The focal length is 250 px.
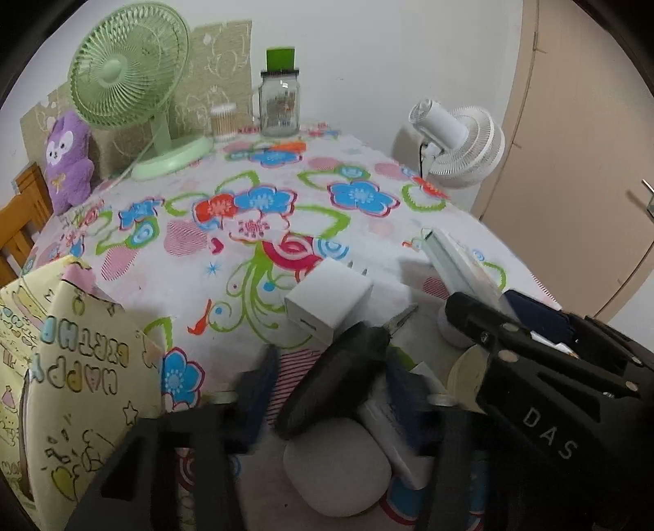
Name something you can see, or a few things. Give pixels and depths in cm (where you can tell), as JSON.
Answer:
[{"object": "black round disc", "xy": [331, 380], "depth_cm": 10.3}, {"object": "paper bag", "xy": [77, 367]}, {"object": "white charger", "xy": [327, 295], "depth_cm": 15.2}]

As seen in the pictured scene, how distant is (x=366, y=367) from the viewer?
4.23 inches

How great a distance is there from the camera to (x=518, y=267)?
0.219m

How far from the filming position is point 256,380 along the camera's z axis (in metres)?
0.085

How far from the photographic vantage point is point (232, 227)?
0.227 metres

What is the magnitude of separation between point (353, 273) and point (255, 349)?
0.080 metres

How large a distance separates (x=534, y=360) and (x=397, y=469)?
8.1 cm

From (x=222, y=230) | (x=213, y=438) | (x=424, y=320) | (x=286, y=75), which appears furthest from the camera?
(x=286, y=75)

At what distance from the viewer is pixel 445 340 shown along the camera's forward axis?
16.2 centimetres

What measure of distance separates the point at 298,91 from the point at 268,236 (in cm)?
34.7

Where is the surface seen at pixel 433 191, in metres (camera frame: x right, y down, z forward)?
(0.140, -0.127, 0.303)

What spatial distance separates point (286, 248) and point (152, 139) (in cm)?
37.8

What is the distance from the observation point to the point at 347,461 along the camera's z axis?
0.320ft

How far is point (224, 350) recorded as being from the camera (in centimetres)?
14.9

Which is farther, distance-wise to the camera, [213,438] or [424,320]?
[424,320]

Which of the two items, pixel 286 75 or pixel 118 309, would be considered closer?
pixel 118 309

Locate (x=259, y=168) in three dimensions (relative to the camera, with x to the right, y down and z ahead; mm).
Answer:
(-98, -165, 317)

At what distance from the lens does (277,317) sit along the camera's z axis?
168 millimetres
